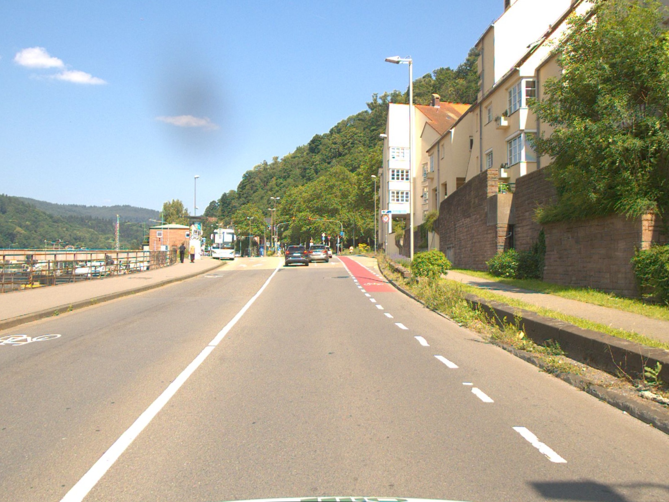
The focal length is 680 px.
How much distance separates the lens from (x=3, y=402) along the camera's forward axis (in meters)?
6.77

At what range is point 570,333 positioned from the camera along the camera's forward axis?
31.5ft

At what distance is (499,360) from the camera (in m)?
9.76

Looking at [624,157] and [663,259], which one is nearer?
[663,259]

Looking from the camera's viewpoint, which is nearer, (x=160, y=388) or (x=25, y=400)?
(x=25, y=400)

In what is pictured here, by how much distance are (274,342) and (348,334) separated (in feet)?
5.12

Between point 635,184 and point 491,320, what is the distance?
5817 millimetres

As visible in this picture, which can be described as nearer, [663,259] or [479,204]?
[663,259]

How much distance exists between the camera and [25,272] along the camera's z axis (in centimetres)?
2050

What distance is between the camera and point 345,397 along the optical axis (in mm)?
6976

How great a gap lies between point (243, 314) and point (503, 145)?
2675cm

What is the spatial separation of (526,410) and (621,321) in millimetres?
6230

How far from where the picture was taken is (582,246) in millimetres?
19323

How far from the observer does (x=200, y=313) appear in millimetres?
15902

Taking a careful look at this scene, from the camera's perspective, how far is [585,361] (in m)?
8.98

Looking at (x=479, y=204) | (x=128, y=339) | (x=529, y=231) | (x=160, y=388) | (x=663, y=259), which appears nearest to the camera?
(x=160, y=388)

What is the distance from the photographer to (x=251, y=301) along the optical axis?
19.1m

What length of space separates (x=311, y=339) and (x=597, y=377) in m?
4.85

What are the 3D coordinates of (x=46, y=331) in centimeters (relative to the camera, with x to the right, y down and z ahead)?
(-548, 145, 1272)

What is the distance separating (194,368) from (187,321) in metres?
5.67

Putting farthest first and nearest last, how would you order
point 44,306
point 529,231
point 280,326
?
1. point 529,231
2. point 44,306
3. point 280,326

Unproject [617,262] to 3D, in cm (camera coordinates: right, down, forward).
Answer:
(714, 28, 1723)

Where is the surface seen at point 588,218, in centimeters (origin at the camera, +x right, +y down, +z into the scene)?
(694, -84, 1860)
